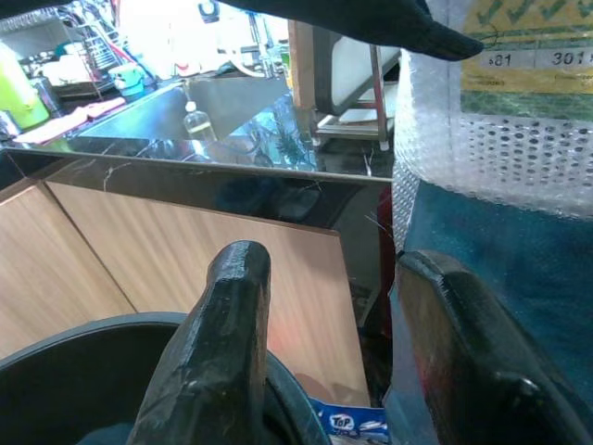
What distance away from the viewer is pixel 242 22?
100.1 cm

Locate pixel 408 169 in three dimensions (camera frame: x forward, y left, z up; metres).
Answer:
(0.354, -0.101, 0.050)

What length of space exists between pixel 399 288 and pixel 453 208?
231 mm

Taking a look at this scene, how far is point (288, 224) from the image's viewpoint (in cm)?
59.5

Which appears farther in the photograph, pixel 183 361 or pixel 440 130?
pixel 440 130

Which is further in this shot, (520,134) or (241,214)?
(241,214)

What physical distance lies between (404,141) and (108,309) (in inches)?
43.42

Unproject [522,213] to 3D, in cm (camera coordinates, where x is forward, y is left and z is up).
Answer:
(25.7, -15.2, 0.6)

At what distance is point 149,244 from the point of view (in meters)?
0.866

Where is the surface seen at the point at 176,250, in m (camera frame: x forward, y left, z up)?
(0.823, 0.269, -0.063)

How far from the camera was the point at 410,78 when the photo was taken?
26.0cm

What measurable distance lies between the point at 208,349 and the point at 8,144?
1253 millimetres

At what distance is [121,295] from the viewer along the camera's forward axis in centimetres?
114.3

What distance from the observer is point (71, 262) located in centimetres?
108.3

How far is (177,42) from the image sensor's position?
3.891ft

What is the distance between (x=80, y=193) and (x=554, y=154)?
0.977 metres

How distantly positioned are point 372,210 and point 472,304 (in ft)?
1.386

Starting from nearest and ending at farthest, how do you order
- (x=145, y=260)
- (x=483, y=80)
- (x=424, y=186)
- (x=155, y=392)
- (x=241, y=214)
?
(x=155, y=392) → (x=483, y=80) → (x=424, y=186) → (x=241, y=214) → (x=145, y=260)

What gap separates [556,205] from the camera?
0.232 metres

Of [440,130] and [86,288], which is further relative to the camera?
[86,288]

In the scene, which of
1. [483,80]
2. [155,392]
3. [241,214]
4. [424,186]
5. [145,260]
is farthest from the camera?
[145,260]

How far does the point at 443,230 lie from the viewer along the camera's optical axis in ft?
1.083
